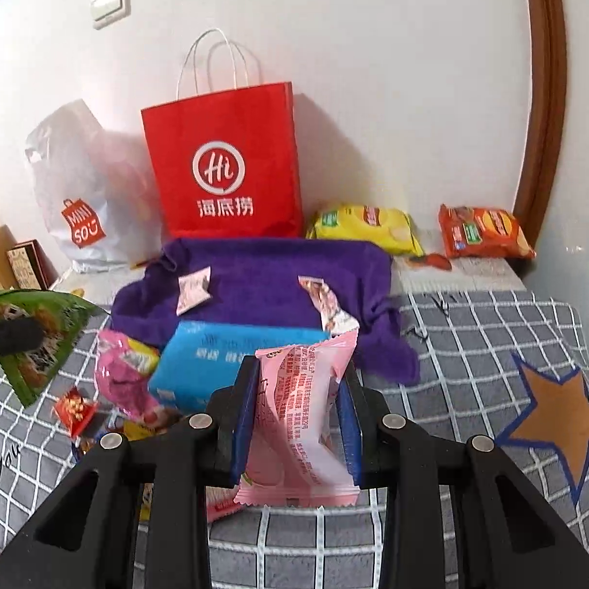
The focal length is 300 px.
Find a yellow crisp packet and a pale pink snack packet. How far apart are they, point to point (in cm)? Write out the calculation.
Yellow crisp packet: at (384, 226), depth ≈ 47.2 cm
Pale pink snack packet: at (292, 467), depth ≈ 8.9 cm
Gap across the image ≈ 21.7 cm
Depth gap = 47.2 - 8.9 = 38.3 cm
Straight-line distance = sqrt(gap across the image^2 + depth gap^2) = sqrt(21.7^2 + 38.3^2) = 44.0 cm
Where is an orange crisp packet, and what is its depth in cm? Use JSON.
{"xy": [491, 233], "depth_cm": 45.1}
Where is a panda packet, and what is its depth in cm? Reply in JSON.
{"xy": [61, 314], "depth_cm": 13.4}
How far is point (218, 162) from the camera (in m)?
0.400
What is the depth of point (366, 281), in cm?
38.3
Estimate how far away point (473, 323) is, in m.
0.332
